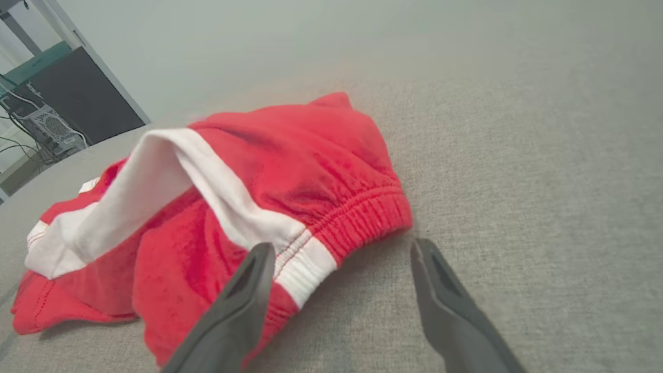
quick q: pixel (112, 360) under 88 mm from the cam? No
Please report the distance between the lens and pixel (299, 120). Give it in millimeters. Answer in a sentence. From where the picture was taken, pixel (299, 120) is about 151 mm away.
Along the viewing direction, how far away is pixel (642, 367) in millimeters? Answer in a sentence. Along the camera's viewing axis, pixel (642, 367) is 86 mm out.
Distance, pixel (299, 120) to pixel (544, 279) in millimeters? Answer in a sentence. Between pixel (299, 120) and pixel (544, 279), the distance is 113 mm.
